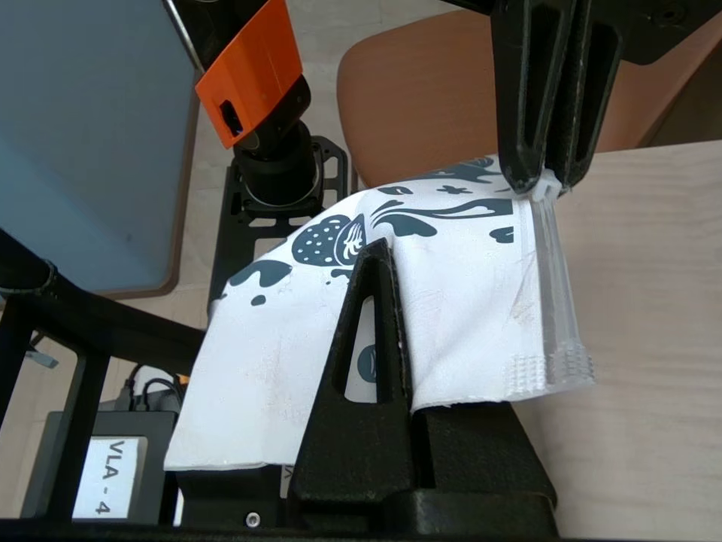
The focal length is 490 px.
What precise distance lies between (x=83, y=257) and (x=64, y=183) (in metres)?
0.243

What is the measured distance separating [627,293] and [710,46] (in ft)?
1.176

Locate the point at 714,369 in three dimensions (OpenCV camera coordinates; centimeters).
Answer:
(22.3, 6.2, 30.8)

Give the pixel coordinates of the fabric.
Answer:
(472, 301)

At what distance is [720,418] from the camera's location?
0.295 metres

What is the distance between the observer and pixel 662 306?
1.081ft

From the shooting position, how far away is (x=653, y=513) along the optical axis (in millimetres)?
275

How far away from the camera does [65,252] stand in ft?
3.385

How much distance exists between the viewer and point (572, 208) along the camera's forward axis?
1.202 feet

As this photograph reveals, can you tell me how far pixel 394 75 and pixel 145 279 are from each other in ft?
2.430

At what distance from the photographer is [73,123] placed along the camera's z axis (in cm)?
87.7

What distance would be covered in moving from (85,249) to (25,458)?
53.8 cm

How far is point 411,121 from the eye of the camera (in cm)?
85.6

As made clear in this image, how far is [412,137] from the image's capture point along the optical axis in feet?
2.744

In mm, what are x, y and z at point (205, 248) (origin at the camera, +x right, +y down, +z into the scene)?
(-406, -59, 1257)

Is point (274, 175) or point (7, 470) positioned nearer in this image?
point (274, 175)

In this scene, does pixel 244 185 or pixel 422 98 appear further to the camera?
pixel 422 98

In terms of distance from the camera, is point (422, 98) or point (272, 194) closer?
point (272, 194)
